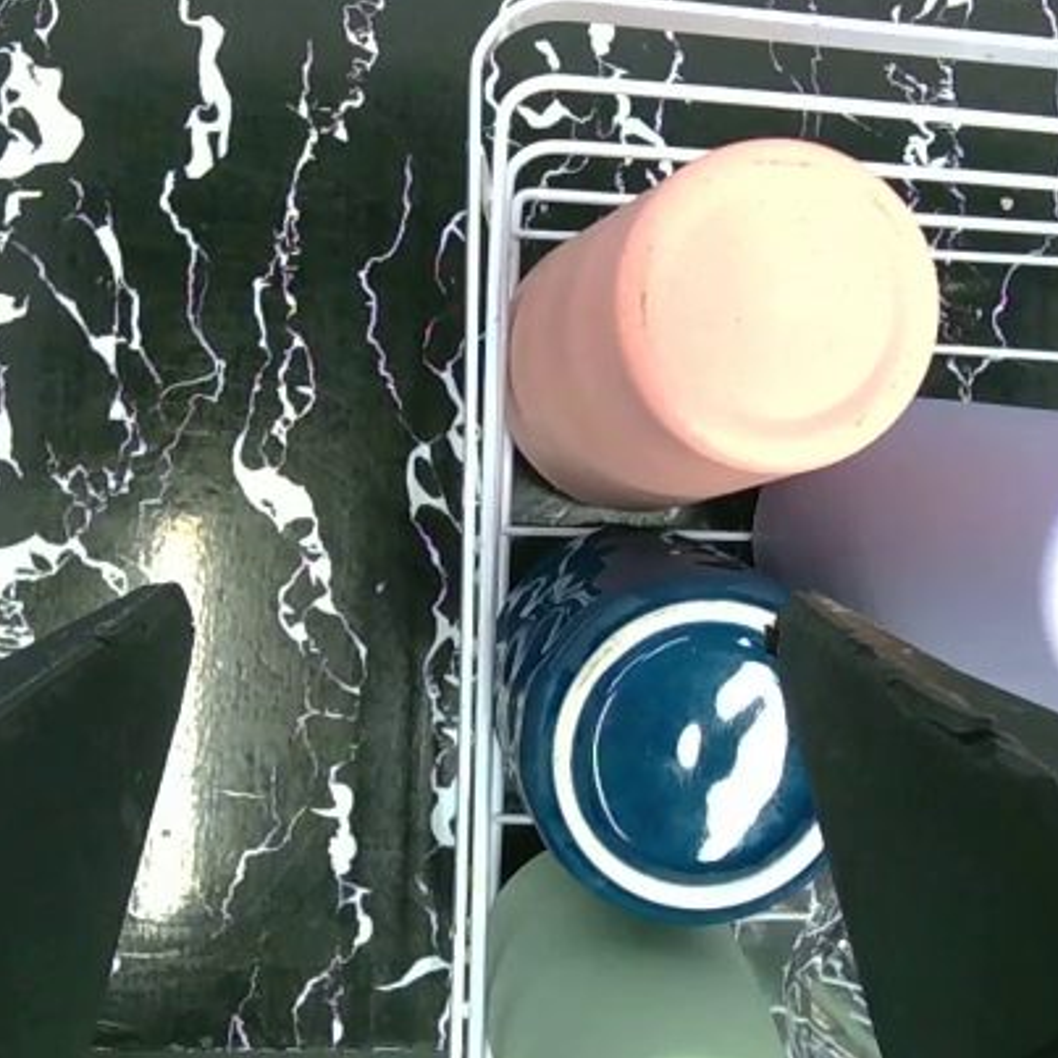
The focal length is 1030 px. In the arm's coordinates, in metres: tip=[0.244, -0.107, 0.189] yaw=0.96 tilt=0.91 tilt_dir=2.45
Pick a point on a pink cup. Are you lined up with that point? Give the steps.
Pink cup: pixel (725, 339)
Where the gripper would land if it went straight down: (431, 566)
Error right in the picture ≈ 0.044 m
Error up in the picture ≈ 0.047 m
Picture right, in the arm's axes = (cos(yaw), sin(yaw)) = (cos(0.96), sin(0.96)) = (0.574, 0.819)
Picture up, in the arm's axes = (-sin(yaw), cos(yaw)) = (-0.819, 0.574)
Move = error right × picture right + error up × picture up = 0.044 × (0.574, 0.819) + 0.047 × (-0.819, 0.574) = (-0.013, 0.063) m
Goal = tip + move = (0.244, -0.107) + (-0.013, 0.063) = (0.231, -0.044) m
Distance to move = √((-0.013)² + 0.063²) = 0.064 m
Lined up (within 0.02 m)? 0.064 ≥ 0.02, so no
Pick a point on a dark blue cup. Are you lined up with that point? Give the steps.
Dark blue cup: pixel (657, 767)
Where the gripper would land if it went straight down: (431, 566)
Error right in the picture ≈ 0.046 m
Error up in the picture ≈ -0.040 m
Picture right, in the arm's axes = (cos(yaw), sin(yaw)) = (cos(0.96), sin(0.96)) = (0.574, 0.819)
Picture up, in the arm's axes = (-sin(yaw), cos(yaw)) = (-0.819, 0.574)
Move = error right × picture right + error up × picture up = 0.046 × (0.574, 0.819) + (-0.040) × (-0.819, 0.574) = (0.059, 0.015) m
Goal = tip + move = (0.244, -0.107) + (0.059, 0.015) = (0.303, -0.092) m
Distance to move = √(0.059² + 0.015²) = 0.061 m
Lined up (within 0.02 m)? 0.061 ≥ 0.02, so no
